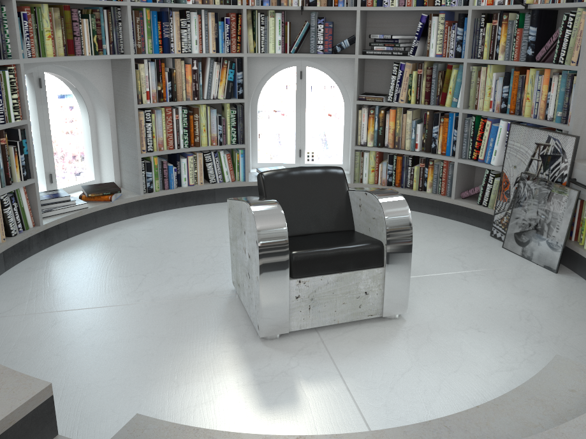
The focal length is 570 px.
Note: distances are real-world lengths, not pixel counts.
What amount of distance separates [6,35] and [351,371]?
2879 mm

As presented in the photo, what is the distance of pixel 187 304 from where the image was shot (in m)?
3.18

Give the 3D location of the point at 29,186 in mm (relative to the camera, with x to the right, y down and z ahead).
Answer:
(-1761, -223, 3796)

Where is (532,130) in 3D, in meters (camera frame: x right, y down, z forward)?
(1.63, -0.61, 3.82)

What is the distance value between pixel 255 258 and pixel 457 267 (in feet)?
5.23

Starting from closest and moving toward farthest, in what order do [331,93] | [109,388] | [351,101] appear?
[109,388], [351,101], [331,93]

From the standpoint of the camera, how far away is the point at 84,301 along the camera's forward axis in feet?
10.6

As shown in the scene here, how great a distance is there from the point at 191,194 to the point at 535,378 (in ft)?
10.8

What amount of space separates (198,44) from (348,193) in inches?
84.8

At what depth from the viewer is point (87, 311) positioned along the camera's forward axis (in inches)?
122

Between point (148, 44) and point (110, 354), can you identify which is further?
point (148, 44)

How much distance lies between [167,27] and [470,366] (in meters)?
3.35

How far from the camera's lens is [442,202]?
463 centimetres

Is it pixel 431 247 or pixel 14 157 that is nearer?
pixel 14 157

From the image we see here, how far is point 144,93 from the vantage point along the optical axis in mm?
4403

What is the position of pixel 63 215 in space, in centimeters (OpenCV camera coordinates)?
(-166, -3, 410)

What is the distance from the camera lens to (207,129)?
189 inches

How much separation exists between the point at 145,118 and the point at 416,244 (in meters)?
2.33

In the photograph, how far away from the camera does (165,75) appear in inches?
178

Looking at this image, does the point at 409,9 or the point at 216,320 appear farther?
the point at 409,9

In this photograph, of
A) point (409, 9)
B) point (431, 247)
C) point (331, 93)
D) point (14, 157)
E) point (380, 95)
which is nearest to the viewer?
point (14, 157)

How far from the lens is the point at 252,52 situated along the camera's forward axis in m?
4.71

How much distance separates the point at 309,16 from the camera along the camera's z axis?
4885 millimetres
